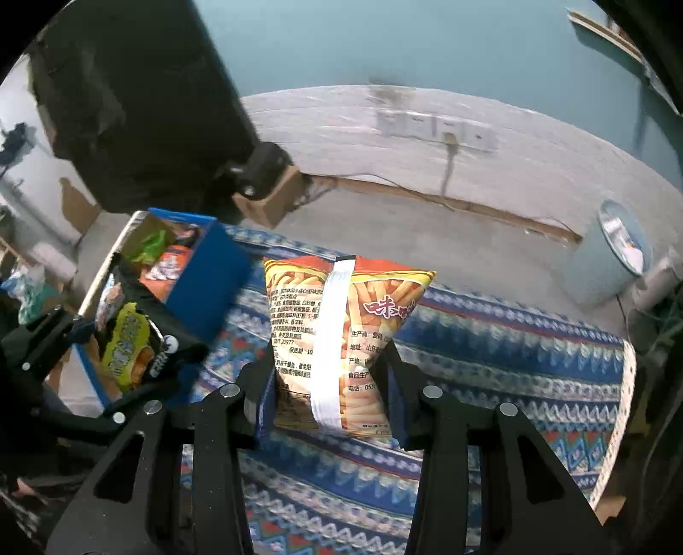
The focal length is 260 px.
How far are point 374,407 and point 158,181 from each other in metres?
0.85

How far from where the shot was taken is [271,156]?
89.1cm

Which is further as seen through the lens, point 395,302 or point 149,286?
point 149,286

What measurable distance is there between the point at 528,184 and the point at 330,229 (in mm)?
685

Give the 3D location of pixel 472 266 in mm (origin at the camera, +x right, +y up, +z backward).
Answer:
(429, 31, -718)

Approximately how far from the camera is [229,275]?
359 millimetres

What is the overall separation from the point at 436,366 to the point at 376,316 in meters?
0.23

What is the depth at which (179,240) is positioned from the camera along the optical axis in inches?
13.14

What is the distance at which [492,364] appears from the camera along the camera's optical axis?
26.1 centimetres

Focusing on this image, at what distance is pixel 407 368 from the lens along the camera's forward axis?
92 mm

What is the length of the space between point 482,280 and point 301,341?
0.75m

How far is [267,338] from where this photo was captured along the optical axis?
33.4cm

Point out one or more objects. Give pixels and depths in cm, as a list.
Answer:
- patterned bench (512, 367): 25.0 cm

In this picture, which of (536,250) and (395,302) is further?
(536,250)

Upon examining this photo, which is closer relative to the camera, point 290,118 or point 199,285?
point 199,285

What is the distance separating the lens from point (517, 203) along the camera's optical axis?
2.208 feet

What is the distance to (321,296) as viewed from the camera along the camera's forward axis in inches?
4.32

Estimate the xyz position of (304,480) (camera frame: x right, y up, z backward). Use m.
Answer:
(-0.031, -0.241, -0.242)
